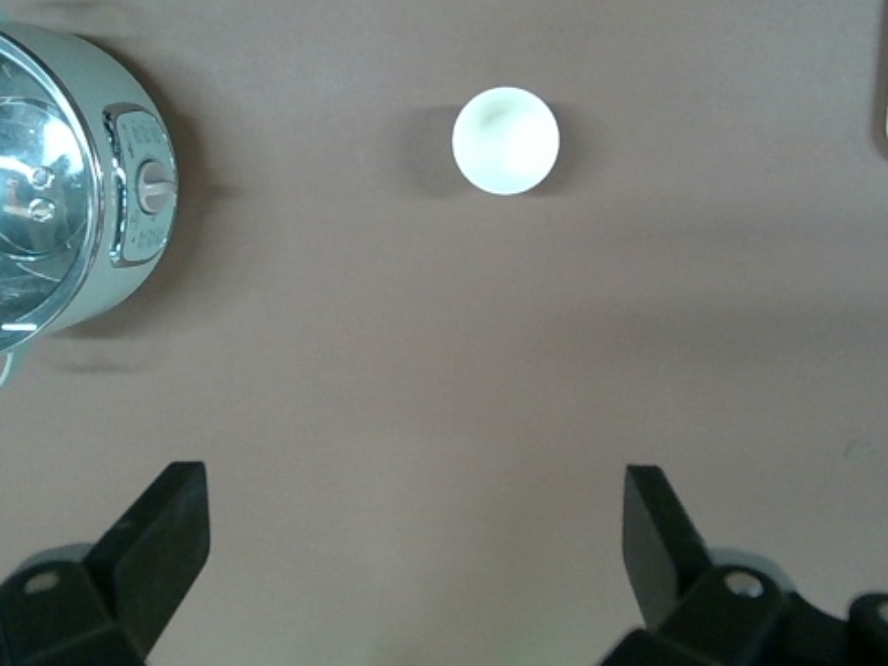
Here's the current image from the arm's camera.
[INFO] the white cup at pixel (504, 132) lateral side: right
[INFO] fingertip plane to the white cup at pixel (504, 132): 0.360 meters
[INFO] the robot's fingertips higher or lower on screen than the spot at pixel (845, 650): higher
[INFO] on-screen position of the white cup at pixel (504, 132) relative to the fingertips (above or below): above
